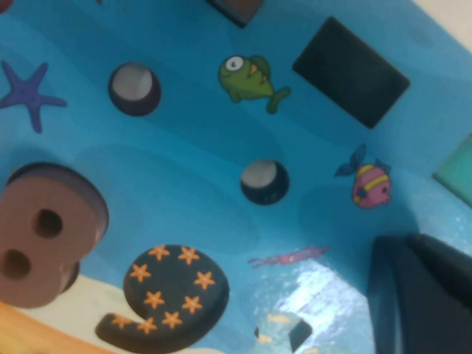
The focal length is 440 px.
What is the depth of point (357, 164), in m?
0.122
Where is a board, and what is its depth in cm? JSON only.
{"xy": [184, 199], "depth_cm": 12.6}
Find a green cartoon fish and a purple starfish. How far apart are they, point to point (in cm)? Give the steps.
Green cartoon fish: pixel (247, 77), depth ≈ 11.5 cm
Purple starfish: pixel (28, 94), depth ≈ 11.7 cm
Offset across the image ≈ 5.7 cm
Depth offset = 11.7 - 11.5 = 0.2 cm
Total distance = sqrt(offset across the image^2 + depth offset^2) = sqrt(5.7^2 + 0.2^2) = 5.7 cm
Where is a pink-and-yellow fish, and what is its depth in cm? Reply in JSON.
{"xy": [369, 183], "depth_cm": 12.4}
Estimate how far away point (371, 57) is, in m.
0.113
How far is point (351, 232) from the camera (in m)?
0.129
